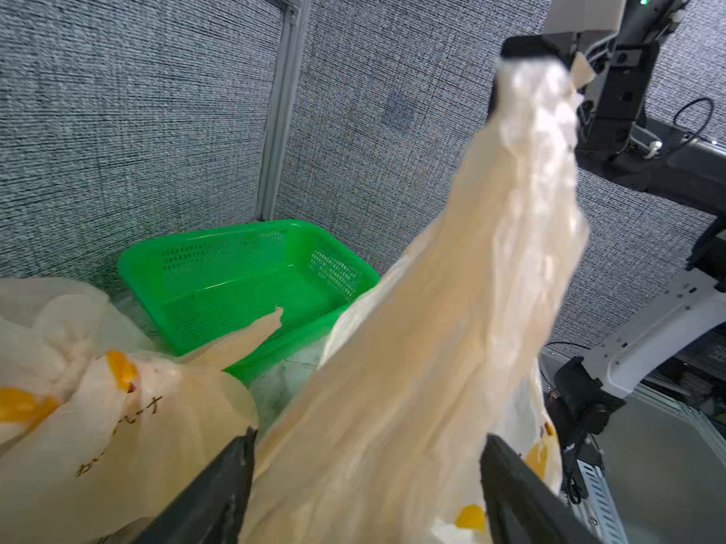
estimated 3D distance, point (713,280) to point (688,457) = 53.3cm
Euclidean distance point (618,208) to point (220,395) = 80.2cm
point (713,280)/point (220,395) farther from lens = Point (713,280)
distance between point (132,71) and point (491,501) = 56.1cm
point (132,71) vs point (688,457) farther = Point (688,457)
